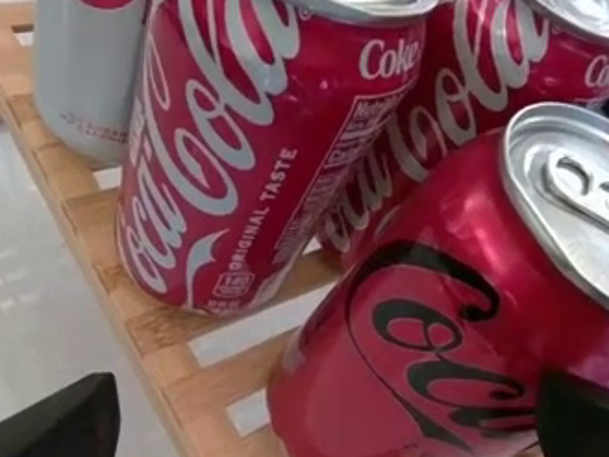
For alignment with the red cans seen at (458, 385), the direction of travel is right.
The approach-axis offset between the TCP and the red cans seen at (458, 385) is 13 mm.
